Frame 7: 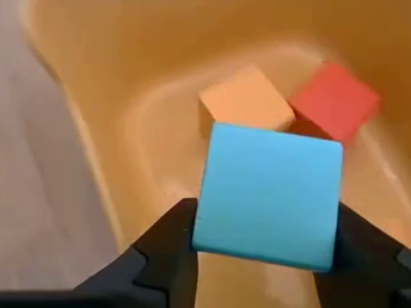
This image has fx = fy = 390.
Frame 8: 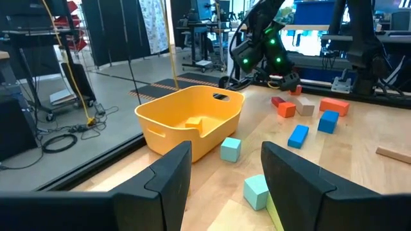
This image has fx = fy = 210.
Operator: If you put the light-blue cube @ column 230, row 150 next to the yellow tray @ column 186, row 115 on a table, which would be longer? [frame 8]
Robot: the yellow tray
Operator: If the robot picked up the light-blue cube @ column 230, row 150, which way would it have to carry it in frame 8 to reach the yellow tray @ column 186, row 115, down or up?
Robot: up
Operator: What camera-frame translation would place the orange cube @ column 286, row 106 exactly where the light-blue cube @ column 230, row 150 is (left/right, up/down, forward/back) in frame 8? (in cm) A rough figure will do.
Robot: left 16 cm, then down 8 cm, then back 16 cm
